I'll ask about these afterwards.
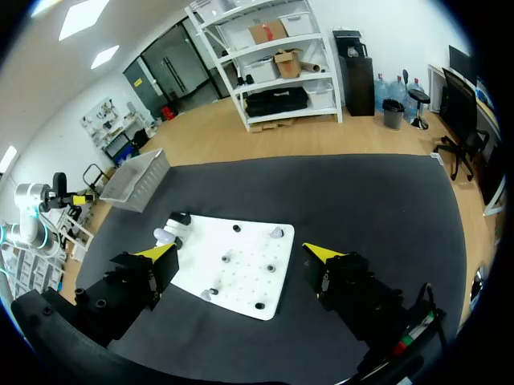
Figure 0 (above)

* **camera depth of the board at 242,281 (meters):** 0.239
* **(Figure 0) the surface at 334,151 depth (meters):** 1.359
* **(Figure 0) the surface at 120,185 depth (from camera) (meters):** 0.649
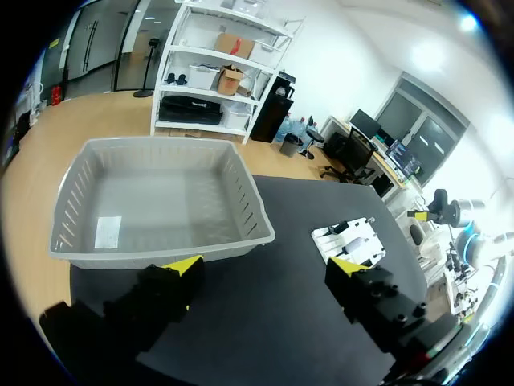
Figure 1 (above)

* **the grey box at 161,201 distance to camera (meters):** 0.278
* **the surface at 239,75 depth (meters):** 1.274
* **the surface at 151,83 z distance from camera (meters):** 1.882
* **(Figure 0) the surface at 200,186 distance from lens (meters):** 0.447
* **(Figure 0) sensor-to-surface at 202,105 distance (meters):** 3.775
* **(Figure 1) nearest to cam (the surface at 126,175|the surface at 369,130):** surface at 126,175
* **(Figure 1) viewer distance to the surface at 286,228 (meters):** 0.355
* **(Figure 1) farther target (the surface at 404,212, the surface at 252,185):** surface at 404,212
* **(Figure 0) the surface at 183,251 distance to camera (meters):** 0.316
